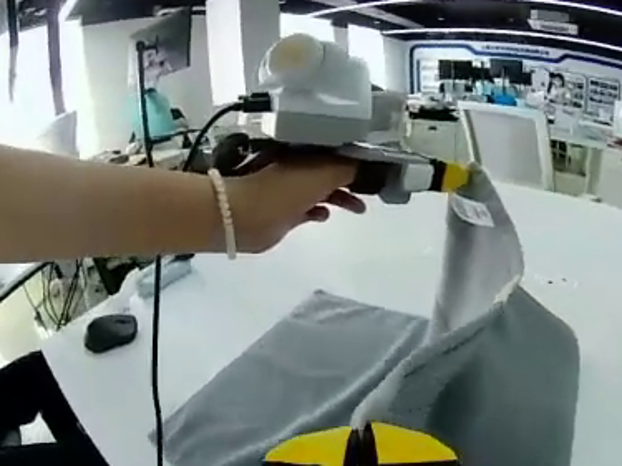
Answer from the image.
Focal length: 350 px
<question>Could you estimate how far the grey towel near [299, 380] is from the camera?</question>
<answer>37.5 centimeters</answer>
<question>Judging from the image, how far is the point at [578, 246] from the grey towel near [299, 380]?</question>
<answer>64.1 centimeters</answer>
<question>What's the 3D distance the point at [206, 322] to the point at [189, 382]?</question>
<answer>12.2 centimeters</answer>
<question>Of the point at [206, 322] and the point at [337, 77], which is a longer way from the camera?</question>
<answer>The point at [206, 322]</answer>
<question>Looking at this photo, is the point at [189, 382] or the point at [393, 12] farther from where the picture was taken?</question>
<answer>The point at [393, 12]</answer>
